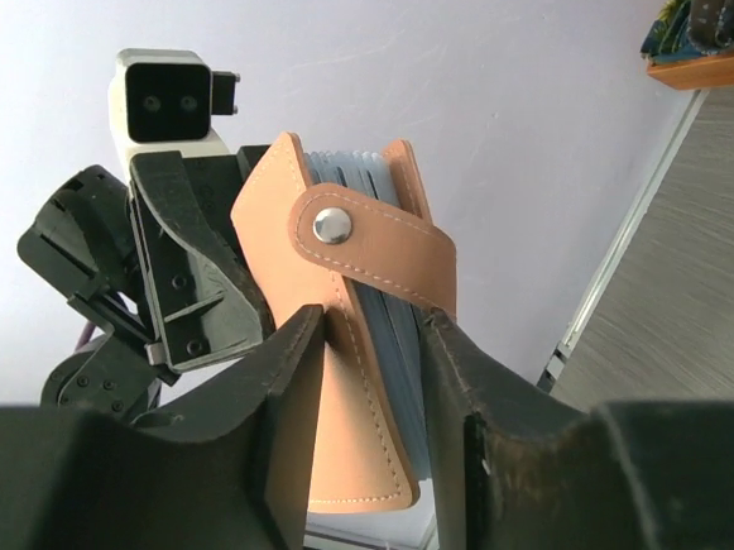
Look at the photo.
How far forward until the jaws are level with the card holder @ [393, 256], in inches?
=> 0.3 in
